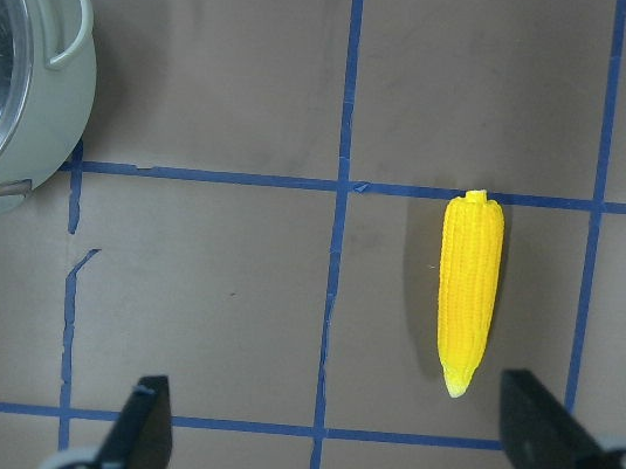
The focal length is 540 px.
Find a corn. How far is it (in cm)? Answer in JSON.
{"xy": [474, 222], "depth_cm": 45.2}
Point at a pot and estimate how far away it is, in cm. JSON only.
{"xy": [33, 109], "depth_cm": 36.7}
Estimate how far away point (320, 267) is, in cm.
50.1
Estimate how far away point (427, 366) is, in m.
0.509
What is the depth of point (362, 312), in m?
0.504
